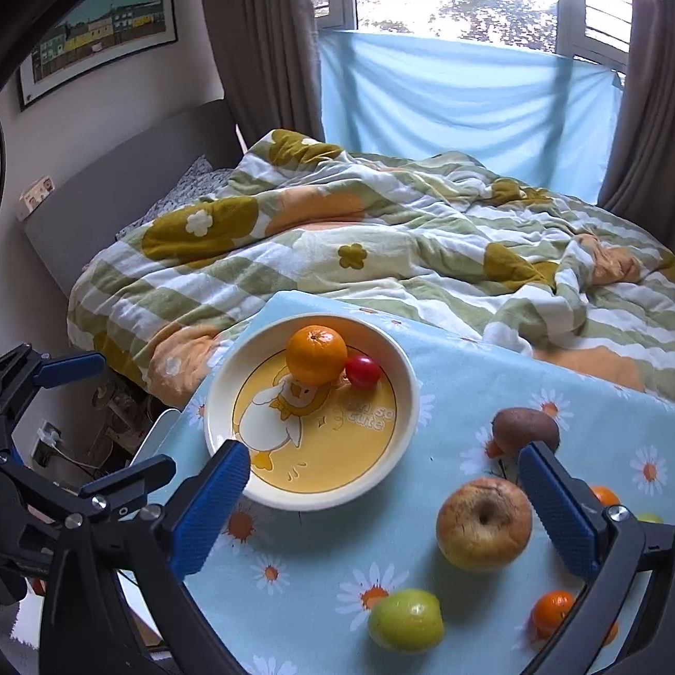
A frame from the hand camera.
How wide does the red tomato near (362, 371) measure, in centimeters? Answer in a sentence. For the red tomato near (362, 371), the width is 3cm.
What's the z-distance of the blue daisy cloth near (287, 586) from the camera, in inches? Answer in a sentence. Relative to the camera, the blue daisy cloth near (287, 586) sits at a depth of 8in.
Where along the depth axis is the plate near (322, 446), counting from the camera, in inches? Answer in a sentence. From where the picture was taken, the plate near (322, 446) is about 11in away.
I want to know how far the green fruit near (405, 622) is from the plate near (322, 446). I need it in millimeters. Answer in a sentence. The Euclidean distance from the green fruit near (405, 622) to the plate near (322, 446) measures 168mm.
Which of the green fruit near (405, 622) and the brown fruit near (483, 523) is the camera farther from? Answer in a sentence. As for the green fruit near (405, 622) and the brown fruit near (483, 523), the farther away is the brown fruit.
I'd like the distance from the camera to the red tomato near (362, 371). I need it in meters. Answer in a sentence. The red tomato near (362, 371) sits 0.29m from the camera.
